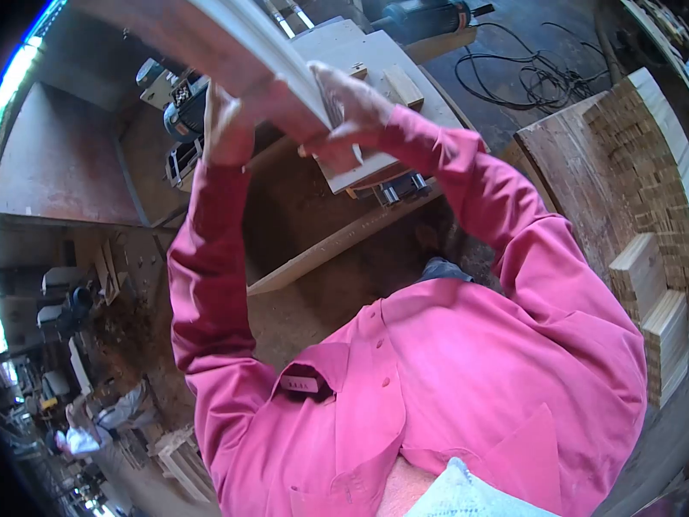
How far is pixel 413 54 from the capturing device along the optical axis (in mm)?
957

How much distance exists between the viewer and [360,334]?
40.5 cm

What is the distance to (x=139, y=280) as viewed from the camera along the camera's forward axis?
191.1 cm

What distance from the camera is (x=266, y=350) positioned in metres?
1.711

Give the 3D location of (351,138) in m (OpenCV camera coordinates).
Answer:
(0.006, -0.150, 0.310)

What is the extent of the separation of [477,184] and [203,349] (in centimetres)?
40.5

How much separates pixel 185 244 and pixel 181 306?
0.254 feet

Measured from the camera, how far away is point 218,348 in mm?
302

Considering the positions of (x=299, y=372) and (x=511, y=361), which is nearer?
(x=511, y=361)

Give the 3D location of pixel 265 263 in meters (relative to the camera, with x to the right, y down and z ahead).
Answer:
(-0.517, 0.034, 1.689)

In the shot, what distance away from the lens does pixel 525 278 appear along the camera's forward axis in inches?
9.81

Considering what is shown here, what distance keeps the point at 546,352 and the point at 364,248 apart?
1338mm

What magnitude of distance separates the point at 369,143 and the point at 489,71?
1833mm

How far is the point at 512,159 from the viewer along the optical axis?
32.82 inches

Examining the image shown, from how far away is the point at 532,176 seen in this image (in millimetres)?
738

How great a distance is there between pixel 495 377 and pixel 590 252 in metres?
0.834

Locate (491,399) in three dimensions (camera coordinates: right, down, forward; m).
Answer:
(0.120, 0.119, 0.173)

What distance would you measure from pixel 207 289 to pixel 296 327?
144.6 cm

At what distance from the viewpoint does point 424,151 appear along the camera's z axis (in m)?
0.307
